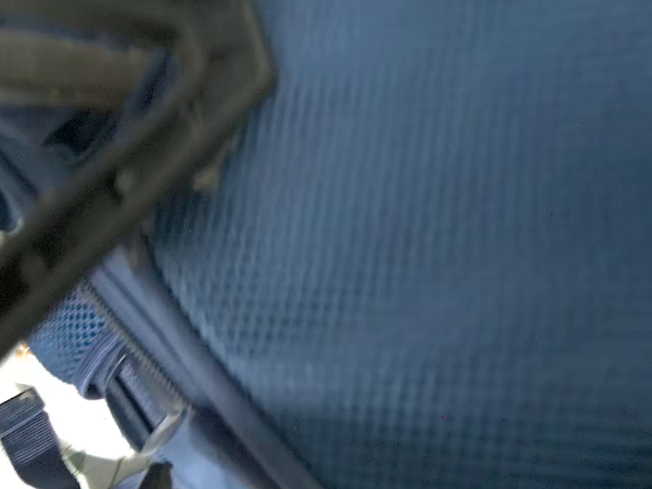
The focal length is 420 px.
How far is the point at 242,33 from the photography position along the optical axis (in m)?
0.06

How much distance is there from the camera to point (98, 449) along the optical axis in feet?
0.63

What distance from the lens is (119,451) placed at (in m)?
0.19

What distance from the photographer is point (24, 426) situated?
191mm

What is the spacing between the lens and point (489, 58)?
0.201 feet

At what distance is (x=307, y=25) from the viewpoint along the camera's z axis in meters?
0.06

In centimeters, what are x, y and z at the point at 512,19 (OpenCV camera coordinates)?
(2.3, -2.7, 6.2)

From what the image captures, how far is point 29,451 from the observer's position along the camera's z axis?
19.0 cm

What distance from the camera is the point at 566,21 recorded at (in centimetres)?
6.2

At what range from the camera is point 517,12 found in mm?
62

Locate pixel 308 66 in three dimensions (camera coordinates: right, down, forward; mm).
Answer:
(-3, -24, 61)

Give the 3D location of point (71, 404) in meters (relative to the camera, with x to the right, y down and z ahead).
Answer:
(-0.134, 0.080, 0.195)
